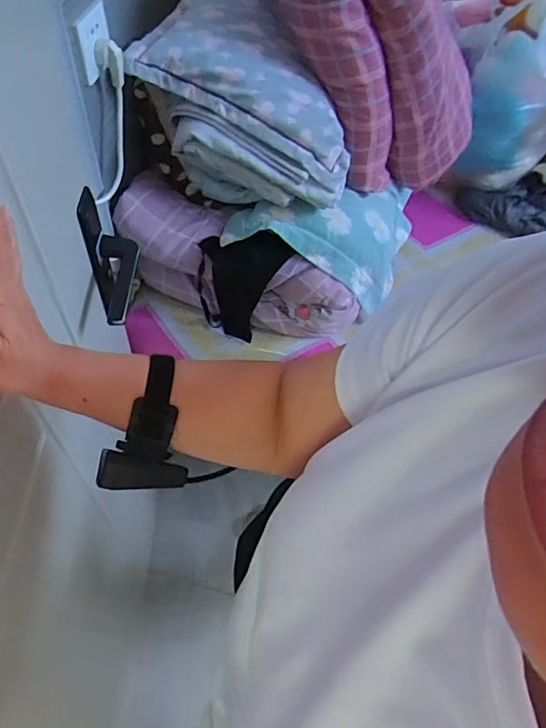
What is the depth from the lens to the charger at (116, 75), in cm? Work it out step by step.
Edges: (108, 39), (108, 206)
Real size parallel to the image plane ~ 25.8 cm
Apparent size = 206 - 39 = 167 px
Focal length ~ 510 px
Depth = focal length * real size / apparent size = 510 * 25.8 / 167 = 78.8 cm
